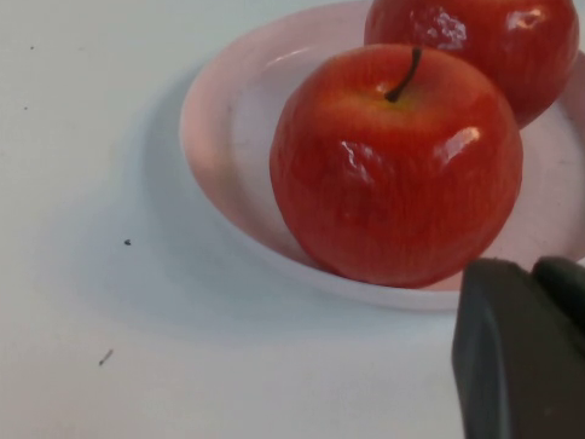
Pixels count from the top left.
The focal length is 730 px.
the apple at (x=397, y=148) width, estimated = 80mm
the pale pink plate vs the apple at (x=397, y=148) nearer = The apple
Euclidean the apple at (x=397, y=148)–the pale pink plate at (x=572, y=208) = 115mm
